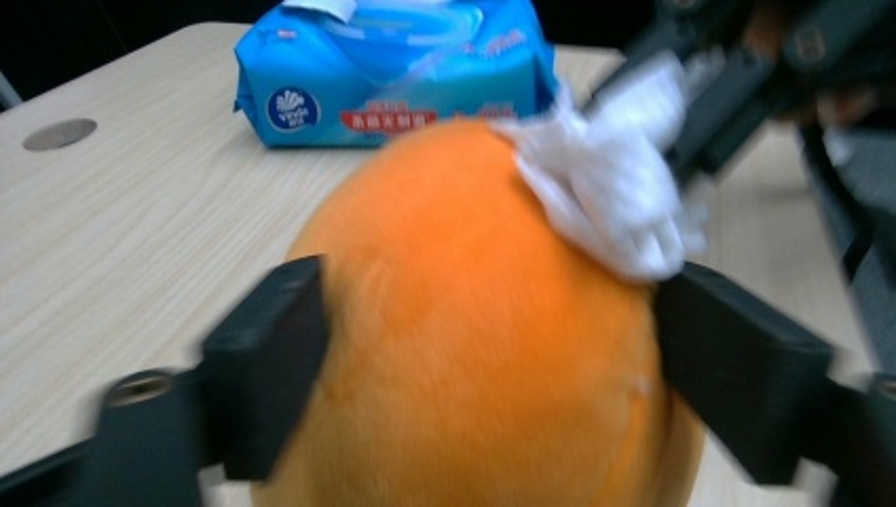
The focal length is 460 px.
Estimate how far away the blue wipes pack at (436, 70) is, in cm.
28.5
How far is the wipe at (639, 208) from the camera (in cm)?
8.8
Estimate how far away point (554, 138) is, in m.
0.094
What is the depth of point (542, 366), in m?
0.073
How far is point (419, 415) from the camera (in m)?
0.072
